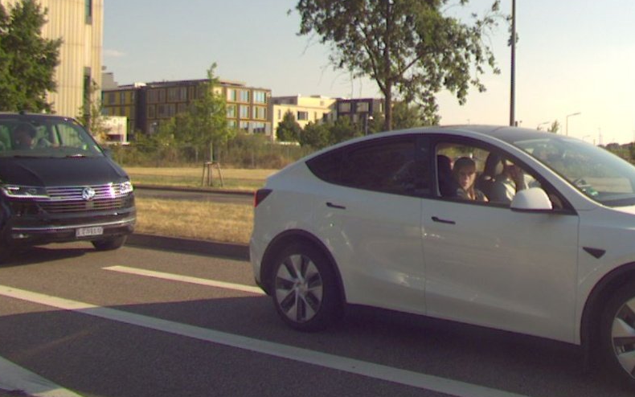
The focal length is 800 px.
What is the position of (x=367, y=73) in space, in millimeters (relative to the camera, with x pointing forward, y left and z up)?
(29344, -1881, 4485)

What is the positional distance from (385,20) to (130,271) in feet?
65.4

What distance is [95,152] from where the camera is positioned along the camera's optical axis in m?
11.8

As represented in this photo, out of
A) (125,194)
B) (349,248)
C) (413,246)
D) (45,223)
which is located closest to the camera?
(413,246)

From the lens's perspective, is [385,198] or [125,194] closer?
[385,198]

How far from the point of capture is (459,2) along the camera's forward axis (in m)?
28.5

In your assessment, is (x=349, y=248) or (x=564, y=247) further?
(x=349, y=248)

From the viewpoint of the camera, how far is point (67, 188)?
1046 centimetres

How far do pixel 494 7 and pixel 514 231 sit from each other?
79.8 ft

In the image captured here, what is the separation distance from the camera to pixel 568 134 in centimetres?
633

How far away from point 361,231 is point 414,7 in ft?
68.8

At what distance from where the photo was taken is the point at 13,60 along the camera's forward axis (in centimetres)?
4861

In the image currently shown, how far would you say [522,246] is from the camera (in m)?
5.03

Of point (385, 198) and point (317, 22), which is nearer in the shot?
point (385, 198)

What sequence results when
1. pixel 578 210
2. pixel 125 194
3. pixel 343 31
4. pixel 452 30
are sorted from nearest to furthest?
pixel 578 210, pixel 125 194, pixel 452 30, pixel 343 31

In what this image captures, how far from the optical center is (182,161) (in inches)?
3176

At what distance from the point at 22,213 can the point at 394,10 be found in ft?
59.6

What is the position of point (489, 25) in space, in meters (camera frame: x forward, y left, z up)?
(28.21, -6.24, 6.09)

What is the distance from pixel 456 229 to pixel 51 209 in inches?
255

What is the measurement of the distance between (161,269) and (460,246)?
5.48 meters

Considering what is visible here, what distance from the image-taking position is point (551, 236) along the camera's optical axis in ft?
16.2

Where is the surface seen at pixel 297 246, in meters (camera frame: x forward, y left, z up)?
(6.43, 0.14, -0.36)

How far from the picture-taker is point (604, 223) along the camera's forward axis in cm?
475
